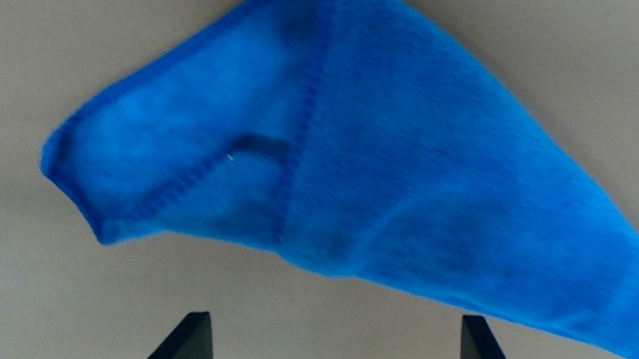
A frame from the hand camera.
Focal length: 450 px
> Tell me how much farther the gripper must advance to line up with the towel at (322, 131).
0.7 in
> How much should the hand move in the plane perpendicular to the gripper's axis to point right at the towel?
Left: 0.3 in, up: 2.8 in
